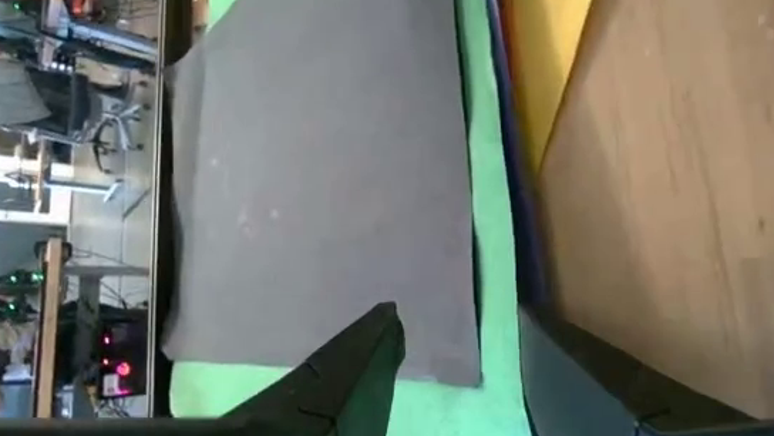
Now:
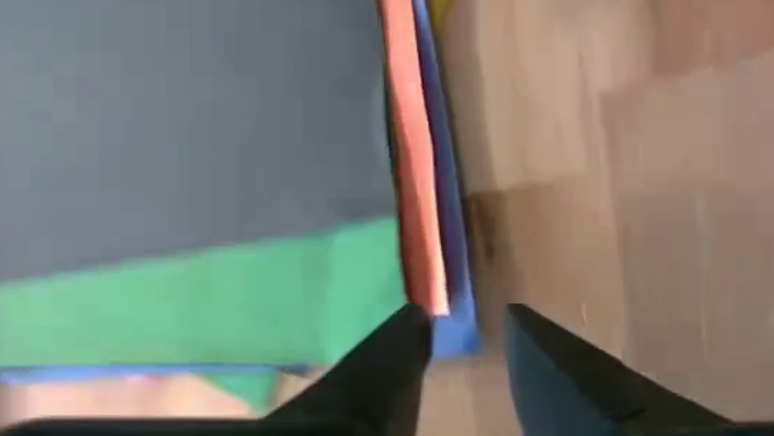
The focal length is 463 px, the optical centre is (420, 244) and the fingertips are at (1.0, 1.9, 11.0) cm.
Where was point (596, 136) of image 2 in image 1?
[733, 298]
